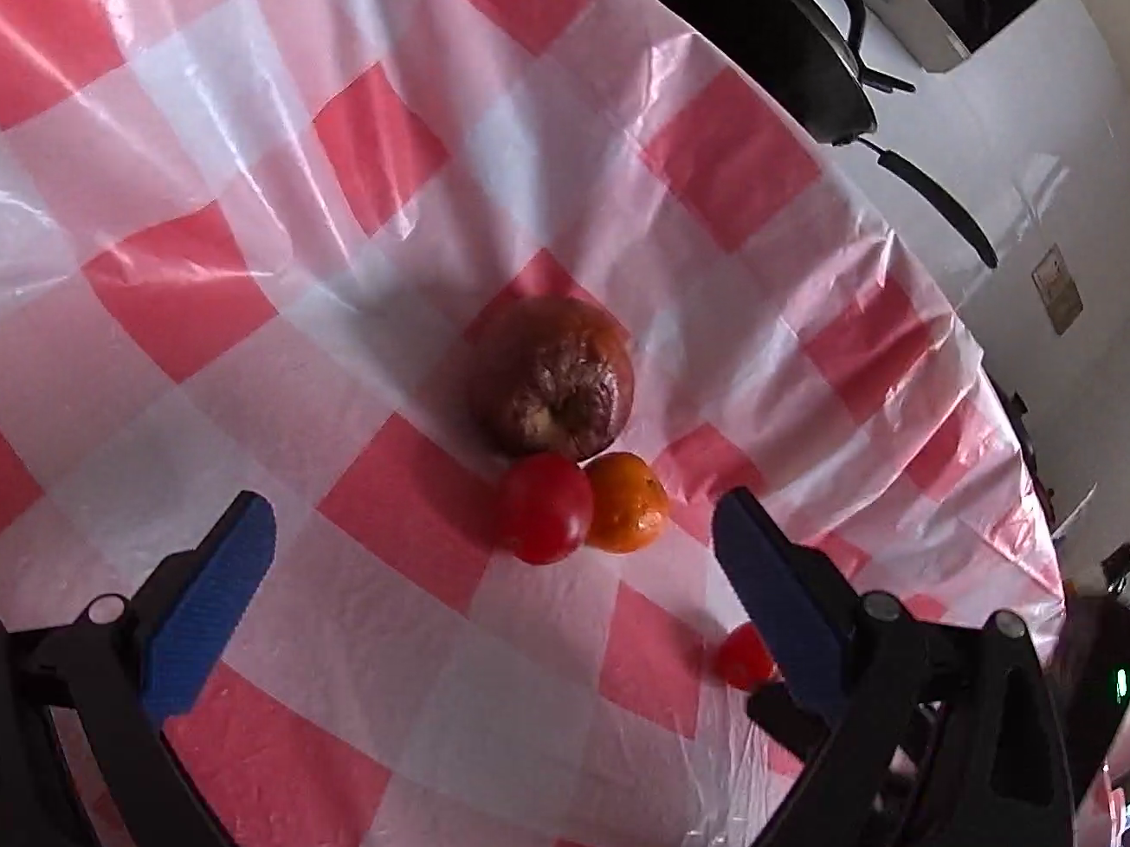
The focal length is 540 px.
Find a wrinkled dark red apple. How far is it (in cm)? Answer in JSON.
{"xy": [555, 375], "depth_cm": 18.0}
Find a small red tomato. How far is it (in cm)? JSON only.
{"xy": [544, 509], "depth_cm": 16.6}
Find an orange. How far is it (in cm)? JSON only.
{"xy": [629, 502], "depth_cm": 18.8}
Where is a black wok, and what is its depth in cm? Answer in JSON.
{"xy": [750, 29], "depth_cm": 34.8}
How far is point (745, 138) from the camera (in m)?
0.182
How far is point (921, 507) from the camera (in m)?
0.221
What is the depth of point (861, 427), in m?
0.206
